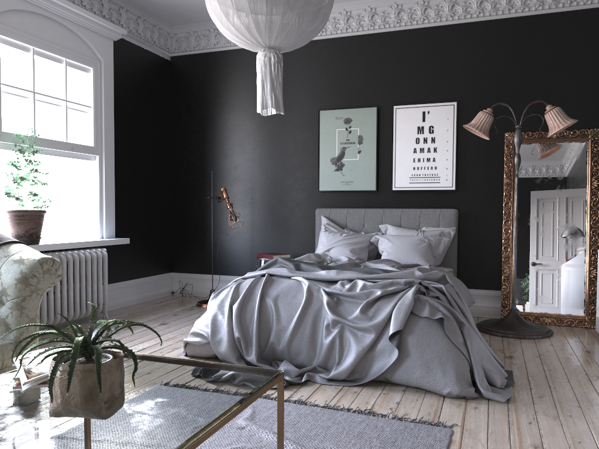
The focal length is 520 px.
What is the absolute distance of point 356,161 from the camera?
21.9ft

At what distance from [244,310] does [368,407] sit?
1.36 metres

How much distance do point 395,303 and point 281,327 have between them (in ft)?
3.00

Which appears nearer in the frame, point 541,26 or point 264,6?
point 264,6

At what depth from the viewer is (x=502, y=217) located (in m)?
6.14

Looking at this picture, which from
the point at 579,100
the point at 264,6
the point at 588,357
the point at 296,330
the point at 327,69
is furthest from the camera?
the point at 327,69

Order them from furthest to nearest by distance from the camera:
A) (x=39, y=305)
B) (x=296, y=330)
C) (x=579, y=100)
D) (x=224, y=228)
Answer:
(x=224, y=228) > (x=579, y=100) > (x=296, y=330) > (x=39, y=305)

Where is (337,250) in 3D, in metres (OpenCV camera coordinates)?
(0.44, 0.18, 6.07)

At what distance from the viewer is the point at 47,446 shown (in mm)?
1513

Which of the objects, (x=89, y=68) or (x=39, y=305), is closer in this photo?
(x=39, y=305)

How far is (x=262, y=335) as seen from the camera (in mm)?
4120

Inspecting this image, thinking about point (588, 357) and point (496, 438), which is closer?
point (496, 438)

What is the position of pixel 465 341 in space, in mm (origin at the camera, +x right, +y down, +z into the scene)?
(1202, 772, 3745)

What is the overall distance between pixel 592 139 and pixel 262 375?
5.17 m

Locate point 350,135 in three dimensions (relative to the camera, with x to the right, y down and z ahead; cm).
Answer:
(65, -128, 670)

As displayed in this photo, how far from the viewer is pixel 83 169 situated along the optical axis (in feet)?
20.8

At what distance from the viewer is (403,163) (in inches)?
255

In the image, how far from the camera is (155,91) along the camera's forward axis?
7333 mm

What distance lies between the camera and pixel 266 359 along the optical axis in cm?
410

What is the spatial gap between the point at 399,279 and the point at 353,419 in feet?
4.22

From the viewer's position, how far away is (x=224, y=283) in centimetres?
745

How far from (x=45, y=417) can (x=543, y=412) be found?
288 centimetres

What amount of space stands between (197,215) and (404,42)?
3.68 m
